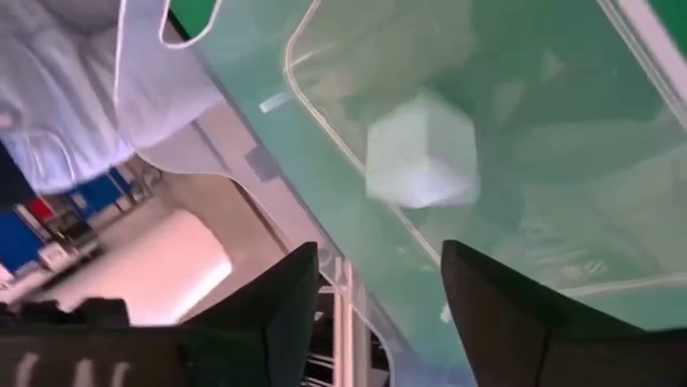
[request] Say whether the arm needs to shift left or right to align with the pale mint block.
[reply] Right
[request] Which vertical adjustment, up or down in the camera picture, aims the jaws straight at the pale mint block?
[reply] Up
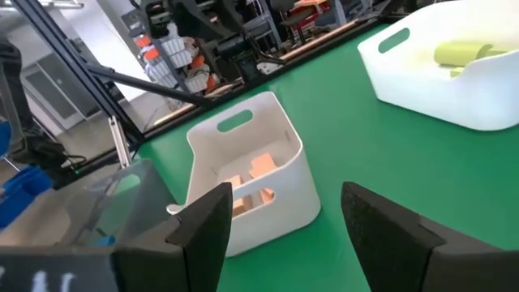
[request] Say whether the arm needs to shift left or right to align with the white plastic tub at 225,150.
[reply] Left
